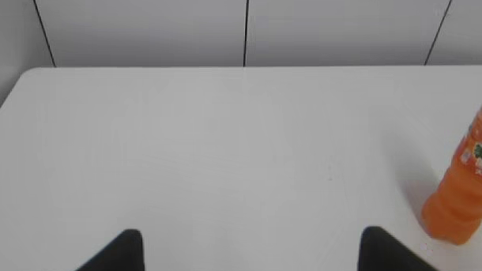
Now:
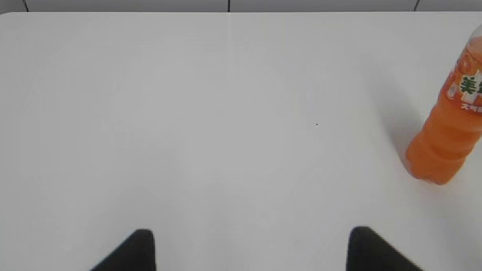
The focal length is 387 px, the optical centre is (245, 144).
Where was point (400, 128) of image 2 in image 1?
[415, 185]
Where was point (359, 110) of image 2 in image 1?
[374, 165]
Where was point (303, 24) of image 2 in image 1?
[317, 77]
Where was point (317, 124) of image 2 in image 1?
[332, 180]
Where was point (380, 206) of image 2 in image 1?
hidden
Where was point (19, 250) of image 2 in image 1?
out of view
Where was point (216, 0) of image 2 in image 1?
[233, 54]
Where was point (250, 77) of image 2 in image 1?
[265, 132]
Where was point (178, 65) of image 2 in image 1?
[197, 120]
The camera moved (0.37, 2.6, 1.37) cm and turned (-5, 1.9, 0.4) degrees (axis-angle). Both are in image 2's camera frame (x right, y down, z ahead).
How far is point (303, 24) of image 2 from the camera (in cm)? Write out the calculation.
In image 1: (317, 77)
Lens distortion: small
With the camera's turn undone = (317, 77) rotated by (5, -1.9, -0.4) degrees = (304, 42)
Shift in y = 42 - 24 = 18 px
Pixels from centre = 42 - 144 = -102 px
Depth = (focal length × move down - pixels from centre × move ahead) / shift = (387 × 2.6 - (-102) × 1.37) / 18 = (1006.2 - (-139.74)) / 18 = 1145.94 / 18 = 63.7 cm
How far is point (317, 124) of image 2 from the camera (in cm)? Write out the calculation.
In image 1: (332, 180)
Lens distortion: small
With the camera's turn undone = (332, 180) rotated by (5, -1.9, -0.4) degrees = (318, 145)
Shift in y = 145 - 124 = 21 px
Pixels from centre = 145 - 144 = 1 px
Depth = (focal length × move down - pixels from centre × move ahead) / shift = (387 × 2.6 - 1 × 1.37) / 21 = (1006.2 - 1.37) / 21 = 1004.83 / 21 = 47.8 cm
